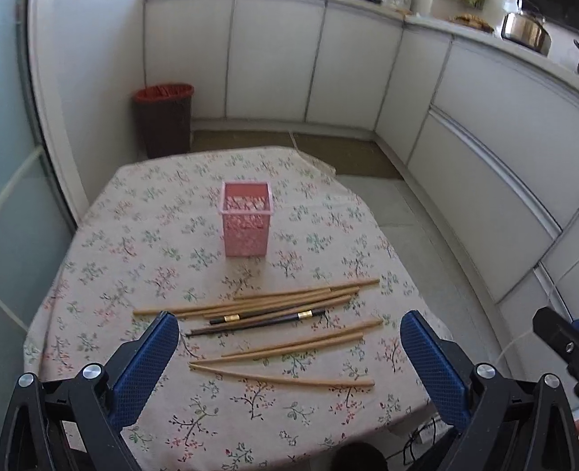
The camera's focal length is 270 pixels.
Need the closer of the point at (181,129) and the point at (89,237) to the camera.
I'd say the point at (89,237).
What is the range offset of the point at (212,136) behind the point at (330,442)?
100.7 cm more distance.
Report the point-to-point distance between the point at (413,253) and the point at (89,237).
It comes to 94.6 cm.
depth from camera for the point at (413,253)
Its depth is about 89.4 cm.
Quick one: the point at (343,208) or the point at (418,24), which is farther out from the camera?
That would be the point at (418,24).
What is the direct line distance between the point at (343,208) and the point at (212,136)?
95.6 cm
